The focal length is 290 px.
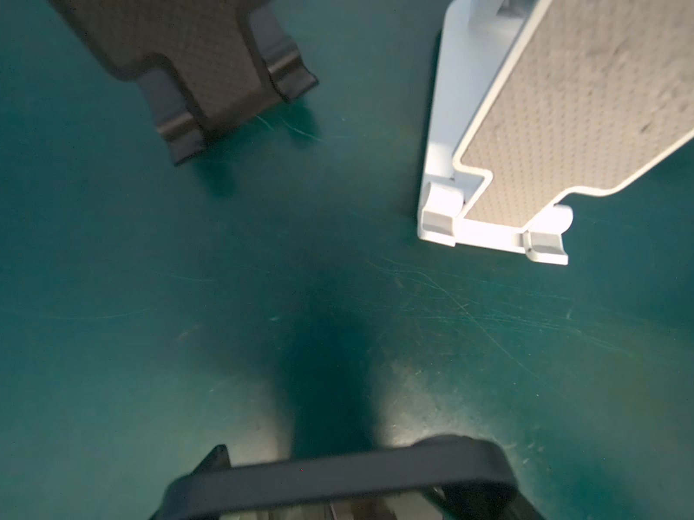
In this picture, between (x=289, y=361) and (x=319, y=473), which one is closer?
(x=319, y=473)

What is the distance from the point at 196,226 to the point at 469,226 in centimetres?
13.2

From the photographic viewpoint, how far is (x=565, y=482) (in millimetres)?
146

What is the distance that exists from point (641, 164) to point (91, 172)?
22.1cm

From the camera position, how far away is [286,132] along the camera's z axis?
0.496 feet

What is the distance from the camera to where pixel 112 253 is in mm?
139

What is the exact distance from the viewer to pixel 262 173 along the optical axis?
0.15 meters

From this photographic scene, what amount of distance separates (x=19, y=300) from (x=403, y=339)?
0.618 ft

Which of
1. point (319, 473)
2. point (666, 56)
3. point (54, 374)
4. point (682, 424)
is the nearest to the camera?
point (319, 473)

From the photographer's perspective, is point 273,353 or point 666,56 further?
point 273,353

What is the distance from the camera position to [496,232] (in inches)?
5.55

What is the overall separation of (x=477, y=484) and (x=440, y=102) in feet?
0.49

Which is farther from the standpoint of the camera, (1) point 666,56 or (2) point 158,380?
(2) point 158,380

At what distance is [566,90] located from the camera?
0.08 metres

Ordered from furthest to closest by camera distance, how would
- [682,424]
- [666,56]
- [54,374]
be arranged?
[682,424]
[54,374]
[666,56]

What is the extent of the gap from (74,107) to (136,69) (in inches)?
2.73

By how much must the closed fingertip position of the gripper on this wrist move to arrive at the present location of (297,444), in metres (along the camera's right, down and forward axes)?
(-0.021, 0.027, 0.049)

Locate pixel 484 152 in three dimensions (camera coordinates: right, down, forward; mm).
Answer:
(46, -33, 104)

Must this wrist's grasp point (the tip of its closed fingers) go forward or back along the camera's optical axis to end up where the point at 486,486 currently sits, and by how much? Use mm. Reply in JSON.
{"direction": "back", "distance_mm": 29}

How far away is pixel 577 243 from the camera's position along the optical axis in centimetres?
15.7

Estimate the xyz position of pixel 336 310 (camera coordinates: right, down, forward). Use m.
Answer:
(-0.006, 0.025, 0.145)

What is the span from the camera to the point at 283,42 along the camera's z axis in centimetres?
12.9

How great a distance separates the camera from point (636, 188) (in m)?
0.16

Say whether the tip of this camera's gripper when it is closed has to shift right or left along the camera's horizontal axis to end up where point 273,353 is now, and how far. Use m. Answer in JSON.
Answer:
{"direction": "left", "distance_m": 0.033}

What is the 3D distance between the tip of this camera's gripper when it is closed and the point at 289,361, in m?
0.06

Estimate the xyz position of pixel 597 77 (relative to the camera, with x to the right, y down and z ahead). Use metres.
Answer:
(0.063, -0.043, 0.081)

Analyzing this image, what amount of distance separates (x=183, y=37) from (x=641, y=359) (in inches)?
9.84
